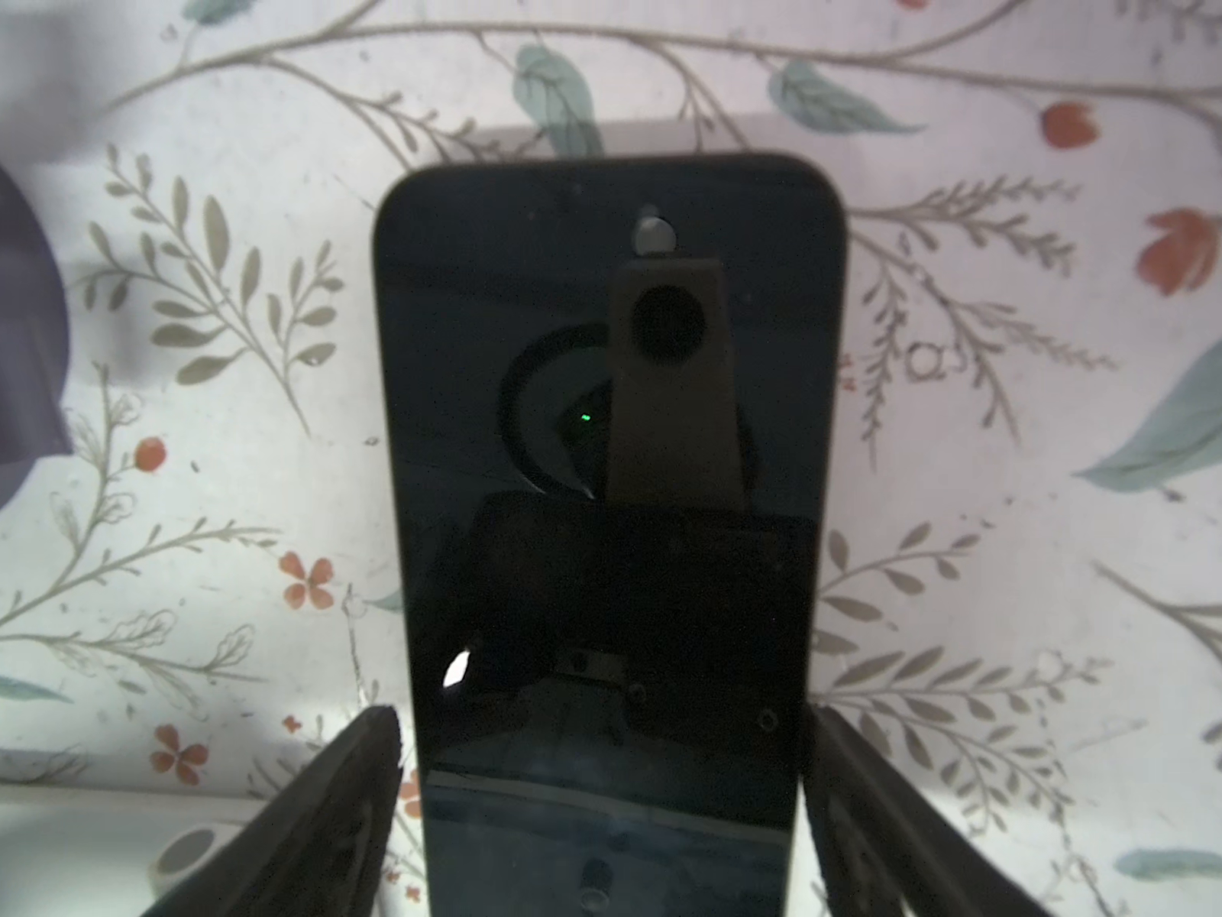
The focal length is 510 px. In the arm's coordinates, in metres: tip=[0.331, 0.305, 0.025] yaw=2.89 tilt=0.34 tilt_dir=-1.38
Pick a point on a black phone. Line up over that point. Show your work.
Black phone: at (607, 475)
Spot straight below the gripper: (594, 736)
Offset right in the picture ≈ 0.003 m
Offset up in the picture ≈ 0.047 m
Picture right, in the arm's axes = (cos(yaw), sin(yaw)) = (cos(2.89), sin(2.89)) = (-0.969, 0.249)
Picture up, in the arm's axes = (-sin(yaw), cos(yaw)) = (-0.249, -0.969)
Move = offset right × picture right + offset up × picture up = 0.003 × (-0.969, 0.249) + 0.047 × (-0.249, -0.969) = (-0.015, -0.045) m
Goal = tip + move = (0.331, 0.305) + (-0.015, -0.045) = (0.316, 0.260) m
Length of the move = √((-0.015)² + (-0.045)²) = 0.047 m
Lined up before moving (within 0.02 m)? 0.047 ≥ 0.02, so no
